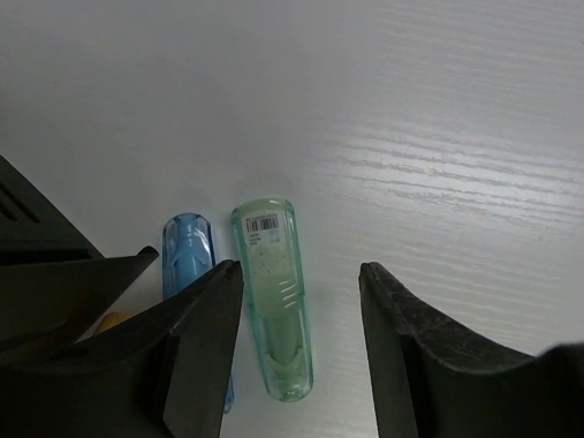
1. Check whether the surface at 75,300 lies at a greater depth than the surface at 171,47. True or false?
false
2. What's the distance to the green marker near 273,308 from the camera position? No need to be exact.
The depth is 186 mm.
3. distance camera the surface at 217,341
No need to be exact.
Looks like 116 mm.
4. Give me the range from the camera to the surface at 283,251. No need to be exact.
Approximately 190 mm.
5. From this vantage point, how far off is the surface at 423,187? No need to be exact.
Its depth is about 194 mm.
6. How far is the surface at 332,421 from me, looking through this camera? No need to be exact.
189 mm from the camera.
